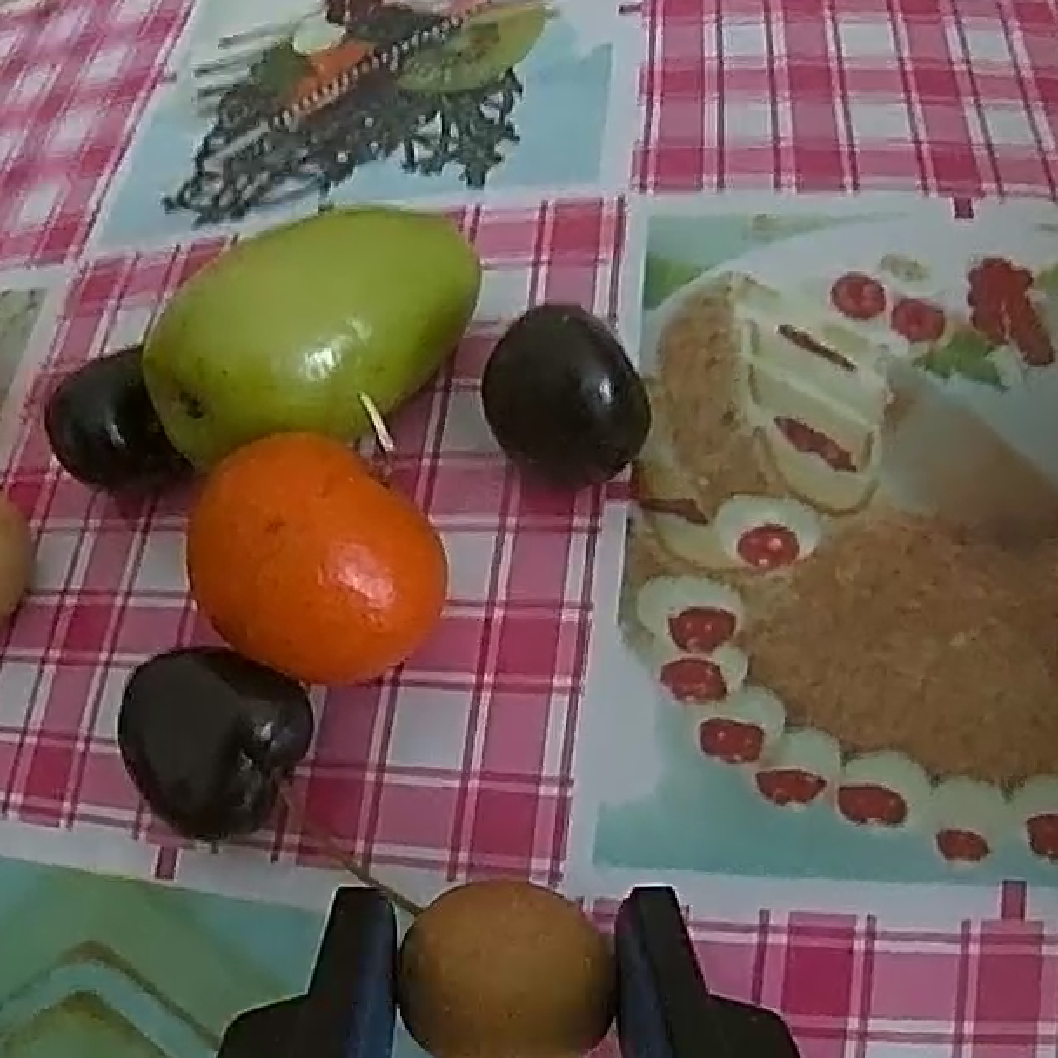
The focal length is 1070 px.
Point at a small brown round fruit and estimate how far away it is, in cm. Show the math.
Position in the image: (502, 977)
Opposite edges: (433, 1055), (578, 910)
Apparent size = √((578 - 433)² + (1055 - 910)²) = 205 px
Physical size ≈ 2.3 cm
Distance from the camera = focal length · physical size / apparent size = 1070 · 2.3 / 205 = 12.0 cm
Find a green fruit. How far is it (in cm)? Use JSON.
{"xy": [338, 310], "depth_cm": 15.2}
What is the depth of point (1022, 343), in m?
0.157
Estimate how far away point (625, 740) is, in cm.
15.0
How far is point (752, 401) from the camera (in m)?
0.165
